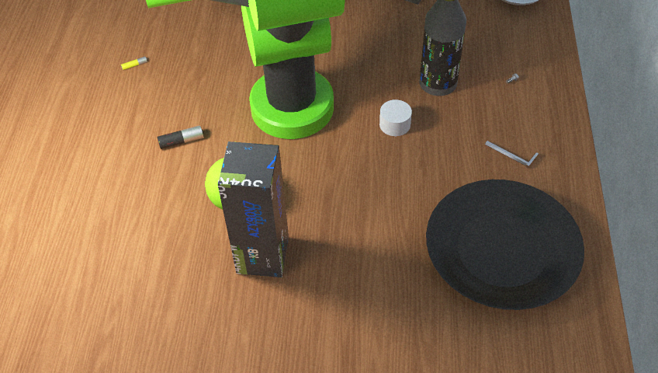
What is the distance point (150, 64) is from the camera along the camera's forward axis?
1.400m

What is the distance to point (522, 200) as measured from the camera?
1.187 metres

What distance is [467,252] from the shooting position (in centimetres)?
114.5

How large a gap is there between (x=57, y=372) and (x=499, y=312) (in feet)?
1.930

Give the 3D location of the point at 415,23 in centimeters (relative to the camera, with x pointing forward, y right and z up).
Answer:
(144.9, 15.5, 29.1)

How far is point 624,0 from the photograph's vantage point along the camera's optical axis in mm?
1685

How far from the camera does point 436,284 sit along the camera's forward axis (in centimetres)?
111.9

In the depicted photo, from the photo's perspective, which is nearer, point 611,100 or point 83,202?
point 83,202

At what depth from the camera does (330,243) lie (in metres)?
1.165

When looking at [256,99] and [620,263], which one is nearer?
[256,99]

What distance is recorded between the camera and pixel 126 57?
4.628 feet

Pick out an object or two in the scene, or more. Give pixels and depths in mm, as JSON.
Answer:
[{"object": "cylinder", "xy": [395, 117], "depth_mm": 1269}]

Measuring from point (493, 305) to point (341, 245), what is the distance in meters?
0.231

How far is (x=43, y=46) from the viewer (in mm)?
1433

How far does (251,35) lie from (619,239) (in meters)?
0.924

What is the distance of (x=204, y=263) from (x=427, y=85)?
472mm

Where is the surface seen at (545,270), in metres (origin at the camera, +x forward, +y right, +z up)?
(1.124, 0.301, -0.116)

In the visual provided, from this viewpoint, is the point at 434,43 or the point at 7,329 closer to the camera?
the point at 7,329
